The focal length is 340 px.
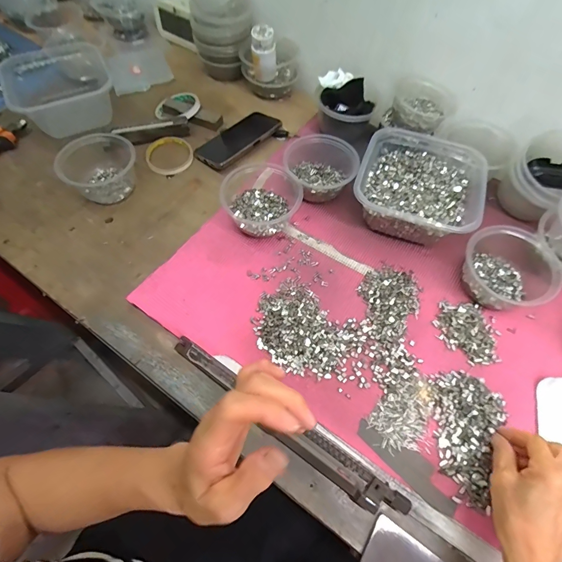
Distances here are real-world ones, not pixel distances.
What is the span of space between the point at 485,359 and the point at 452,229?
17.6 centimetres

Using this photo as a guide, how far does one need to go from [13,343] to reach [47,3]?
759 mm

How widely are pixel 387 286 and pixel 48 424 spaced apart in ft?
2.047

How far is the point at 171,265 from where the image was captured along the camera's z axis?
0.490 metres

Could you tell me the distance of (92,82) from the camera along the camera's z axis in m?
0.674

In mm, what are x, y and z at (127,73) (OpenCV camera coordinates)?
(-302, -408, 675)

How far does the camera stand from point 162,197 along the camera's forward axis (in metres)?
0.558

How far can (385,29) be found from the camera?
0.564 m

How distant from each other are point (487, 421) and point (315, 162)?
1.432ft

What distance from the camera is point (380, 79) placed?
60.6 cm

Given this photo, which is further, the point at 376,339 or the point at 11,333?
the point at 11,333

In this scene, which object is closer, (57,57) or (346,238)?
(346,238)

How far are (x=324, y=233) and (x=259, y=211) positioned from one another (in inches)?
4.16

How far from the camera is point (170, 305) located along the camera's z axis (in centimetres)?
46.1

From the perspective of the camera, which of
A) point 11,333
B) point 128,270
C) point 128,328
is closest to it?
point 128,328

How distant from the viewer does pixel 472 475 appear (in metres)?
0.368

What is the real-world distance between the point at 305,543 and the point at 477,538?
24.3 cm

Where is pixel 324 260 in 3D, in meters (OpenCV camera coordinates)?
(0.064, -0.030, 0.503)

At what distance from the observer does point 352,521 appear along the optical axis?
0.357 metres

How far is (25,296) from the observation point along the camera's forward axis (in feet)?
3.481

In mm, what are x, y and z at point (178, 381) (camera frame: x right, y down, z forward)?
(-128, 125, 428)

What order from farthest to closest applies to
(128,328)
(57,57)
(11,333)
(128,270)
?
1. (11,333)
2. (57,57)
3. (128,270)
4. (128,328)

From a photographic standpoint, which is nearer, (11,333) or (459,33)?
(459,33)
